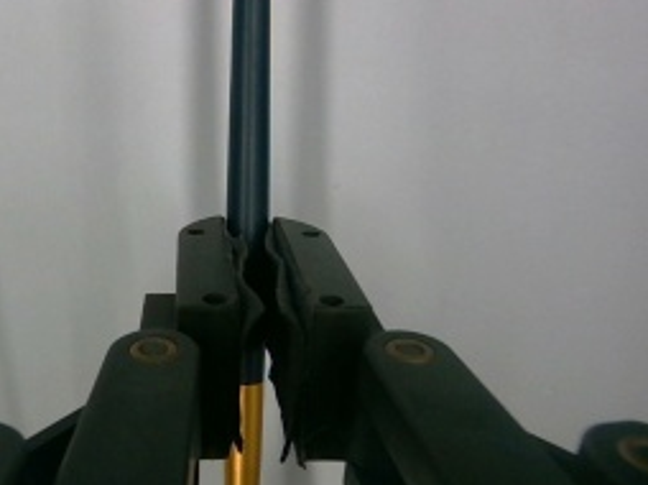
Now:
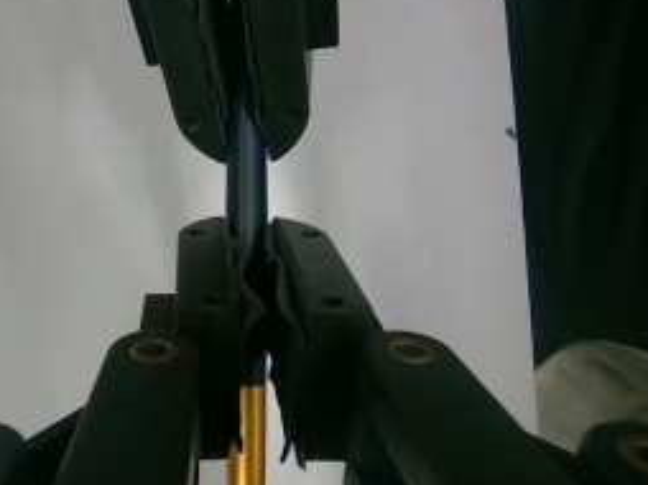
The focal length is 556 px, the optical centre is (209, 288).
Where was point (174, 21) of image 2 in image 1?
moved
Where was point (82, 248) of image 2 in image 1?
[132, 107]
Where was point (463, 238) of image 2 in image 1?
[606, 133]
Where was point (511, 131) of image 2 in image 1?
out of view
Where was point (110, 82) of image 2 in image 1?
out of view
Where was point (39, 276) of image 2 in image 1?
[76, 138]
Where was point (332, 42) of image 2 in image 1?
moved
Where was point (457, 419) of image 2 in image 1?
on the gripper
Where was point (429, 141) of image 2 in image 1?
[576, 4]
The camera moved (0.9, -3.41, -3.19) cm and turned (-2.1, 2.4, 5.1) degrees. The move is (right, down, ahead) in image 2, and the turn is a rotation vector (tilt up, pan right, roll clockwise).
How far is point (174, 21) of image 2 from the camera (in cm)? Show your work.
Same point in image 1: it moved, so can't triangulate
Depth by eye ≈ 8.8 cm
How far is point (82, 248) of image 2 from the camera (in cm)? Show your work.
Same point in image 1: (132, 107)
Lens distortion: small
Without the rotation = (132, 107) rotated by (2.1, -2.4, -5.1) degrees = (90, 92)
Parallax in y = 92 − 248 = -156 px
Pixels from centre = 92 − 288 = -196 px
Depth = (focal length × move down − pixels from centre × move ahead) ÷ parallax = (556 × (-3.41) − (-196) × (-3.19)) ÷ (-156) = (-1895.96 − 625.24) ÷ (-156) = -2521.2 ÷ (-156) = 16.2 cm
